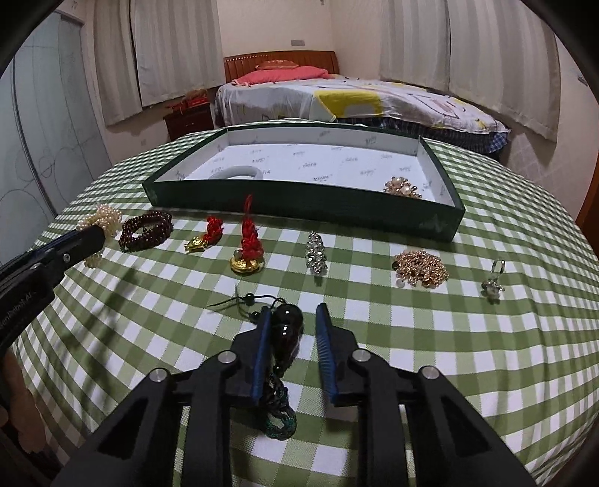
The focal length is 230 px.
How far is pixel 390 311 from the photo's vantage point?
0.128 m

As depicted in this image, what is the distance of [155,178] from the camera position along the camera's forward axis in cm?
24.0

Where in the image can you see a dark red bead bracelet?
[146, 230]

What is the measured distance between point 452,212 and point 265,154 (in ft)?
0.874

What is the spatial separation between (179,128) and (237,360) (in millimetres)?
2328

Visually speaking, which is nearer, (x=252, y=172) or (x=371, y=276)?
(x=371, y=276)

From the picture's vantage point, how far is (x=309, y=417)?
0.090 metres

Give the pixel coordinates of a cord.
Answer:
(288, 327)

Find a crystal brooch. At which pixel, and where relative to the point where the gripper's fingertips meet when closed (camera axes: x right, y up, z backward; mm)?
[316, 253], offset (16, 39, -31)

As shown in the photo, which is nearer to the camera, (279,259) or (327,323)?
(327,323)

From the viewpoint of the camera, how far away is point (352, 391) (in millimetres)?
63

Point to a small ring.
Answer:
[494, 281]

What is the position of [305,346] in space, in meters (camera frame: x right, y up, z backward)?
(0.007, -0.048, -0.118)

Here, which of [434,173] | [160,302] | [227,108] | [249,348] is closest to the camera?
[249,348]

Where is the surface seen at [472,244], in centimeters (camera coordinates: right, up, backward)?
(16.2, 1.2, -15.9)

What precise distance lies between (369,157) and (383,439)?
1.049ft

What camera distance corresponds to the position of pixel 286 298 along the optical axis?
14.1 centimetres

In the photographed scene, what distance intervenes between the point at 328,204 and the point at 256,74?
2287 millimetres

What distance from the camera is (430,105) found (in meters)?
0.680

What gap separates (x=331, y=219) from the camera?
0.187 metres

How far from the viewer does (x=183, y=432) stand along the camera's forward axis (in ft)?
0.270
